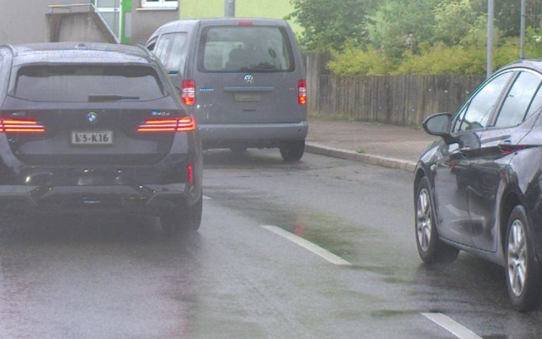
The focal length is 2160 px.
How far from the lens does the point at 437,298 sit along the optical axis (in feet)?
42.5

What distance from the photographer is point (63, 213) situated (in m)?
15.9

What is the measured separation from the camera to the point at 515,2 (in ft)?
117

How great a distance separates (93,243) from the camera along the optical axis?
631 inches

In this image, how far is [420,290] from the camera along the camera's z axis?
13.4 metres

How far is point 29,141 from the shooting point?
15.8 m

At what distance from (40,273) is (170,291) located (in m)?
2.91

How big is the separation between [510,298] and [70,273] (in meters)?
3.95

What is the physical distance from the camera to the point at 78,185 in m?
15.7

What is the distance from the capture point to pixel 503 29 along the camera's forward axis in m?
33.7

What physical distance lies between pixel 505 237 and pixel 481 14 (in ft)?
73.9

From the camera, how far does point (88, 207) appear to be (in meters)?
15.8

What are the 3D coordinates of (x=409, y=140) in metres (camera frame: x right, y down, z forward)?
(1.88, -0.39, 29.32)

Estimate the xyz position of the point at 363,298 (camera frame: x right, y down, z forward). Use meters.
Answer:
(0.56, 0.77, 12.99)

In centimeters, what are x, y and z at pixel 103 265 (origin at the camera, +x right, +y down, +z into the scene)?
(-122, 69, 1579)
